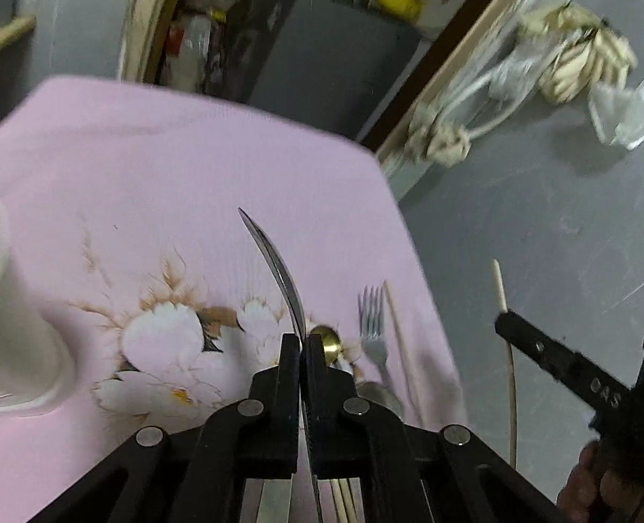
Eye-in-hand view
Which is closest to the camera between the spot at pixel (166, 446) and the spot at pixel (219, 154)?
Answer: the spot at pixel (166, 446)
Which is closest to the camera between the spot at pixel (75, 60) and the spot at pixel (335, 81)?
Answer: the spot at pixel (75, 60)
Which is closest to the camera between the spot at pixel (471, 154) and the spot at pixel (430, 451)?
Answer: the spot at pixel (430, 451)
From where this photo was taken, how far away is the spot at pixel (372, 145) in centimeters?
Answer: about 92.5 cm
How distant is the spot at pixel (430, 451) from the spot at pixel (471, 154) in centimeters?
Answer: about 86.2 cm
